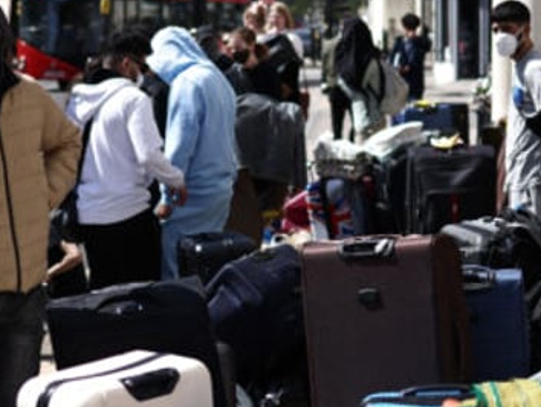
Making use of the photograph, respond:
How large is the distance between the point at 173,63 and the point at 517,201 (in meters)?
2.27

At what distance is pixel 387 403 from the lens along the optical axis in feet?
15.7

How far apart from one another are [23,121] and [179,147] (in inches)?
91.7

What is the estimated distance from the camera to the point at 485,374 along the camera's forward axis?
620 centimetres

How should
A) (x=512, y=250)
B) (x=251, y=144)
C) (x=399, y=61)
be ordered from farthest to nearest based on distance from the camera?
(x=399, y=61) → (x=251, y=144) → (x=512, y=250)

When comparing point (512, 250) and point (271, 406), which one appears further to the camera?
point (512, 250)

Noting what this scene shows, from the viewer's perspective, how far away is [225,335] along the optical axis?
20.4 feet

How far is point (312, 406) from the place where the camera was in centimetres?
603

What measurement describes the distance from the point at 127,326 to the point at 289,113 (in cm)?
484

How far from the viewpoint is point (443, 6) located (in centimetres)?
5324

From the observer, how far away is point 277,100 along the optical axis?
41.0 feet

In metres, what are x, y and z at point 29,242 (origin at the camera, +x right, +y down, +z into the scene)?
(-0.84, 0.14, 5.94)

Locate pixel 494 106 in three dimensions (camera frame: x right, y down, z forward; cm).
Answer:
(240, -104, 1807)

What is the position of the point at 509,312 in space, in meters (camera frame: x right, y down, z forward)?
(0.87, 0.40, 6.19)

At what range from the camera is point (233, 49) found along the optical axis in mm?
12605

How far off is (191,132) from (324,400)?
2.57 m

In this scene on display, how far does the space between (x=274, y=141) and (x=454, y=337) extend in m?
4.56

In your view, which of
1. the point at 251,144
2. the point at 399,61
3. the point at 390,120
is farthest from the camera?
the point at 399,61

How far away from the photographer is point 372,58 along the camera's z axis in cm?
1425

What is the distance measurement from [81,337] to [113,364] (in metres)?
0.79

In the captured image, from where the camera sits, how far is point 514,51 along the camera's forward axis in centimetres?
915

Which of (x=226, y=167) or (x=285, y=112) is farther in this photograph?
(x=285, y=112)
